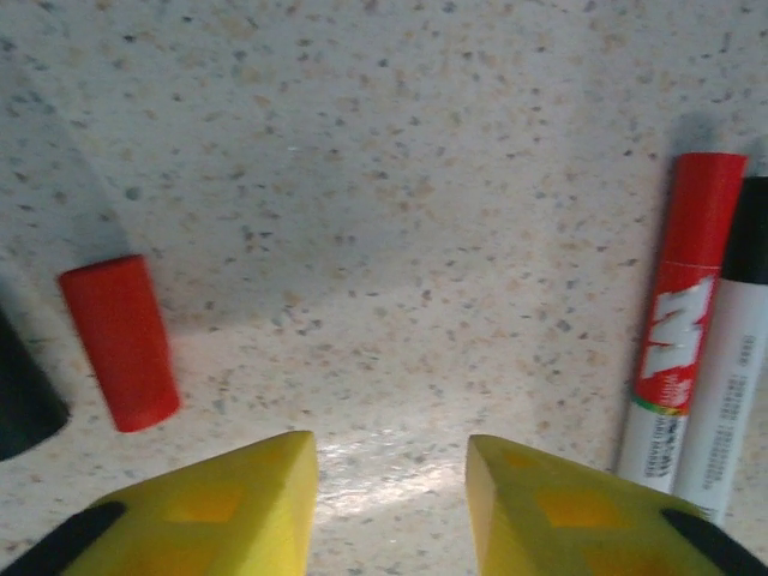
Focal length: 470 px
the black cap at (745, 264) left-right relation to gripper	Right.
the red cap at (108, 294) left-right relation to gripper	Left.
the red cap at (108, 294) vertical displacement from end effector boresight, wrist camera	Up 2.6 cm.
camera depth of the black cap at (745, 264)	13.6 cm.
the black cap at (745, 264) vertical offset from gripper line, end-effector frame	Up 1.7 cm.
